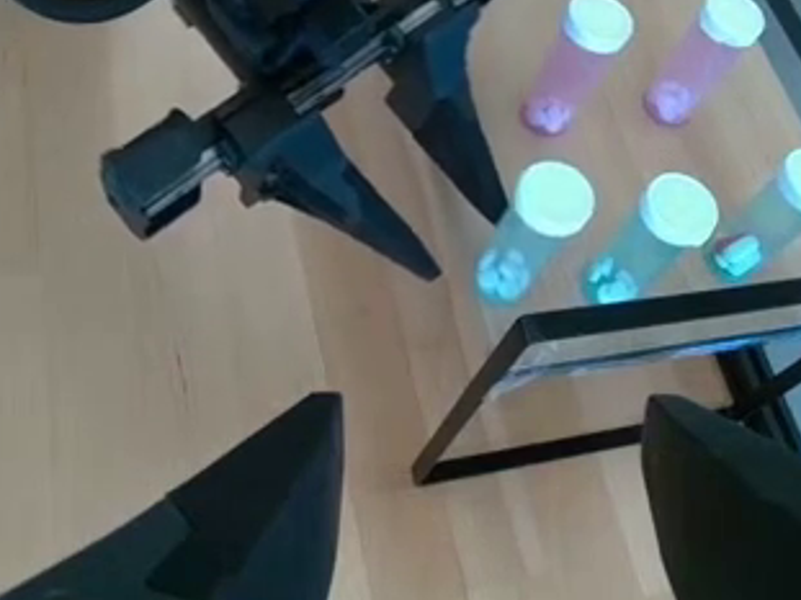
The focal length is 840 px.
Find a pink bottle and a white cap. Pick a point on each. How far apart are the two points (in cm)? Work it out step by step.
Pink bottle: pixel (598, 24), depth ≈ 32.4 cm
White cap: pixel (552, 189), depth ≈ 28.2 cm
Gap across the image ≈ 7.4 cm
Depth gap = 32.4 − 28.2 = 4.2 cm
Total distance = √(gap across the image² + depth gap²) = √(7.4² + 4.2²) = 8.5 cm
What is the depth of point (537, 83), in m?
0.366
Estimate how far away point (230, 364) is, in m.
0.448
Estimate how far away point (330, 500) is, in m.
0.103
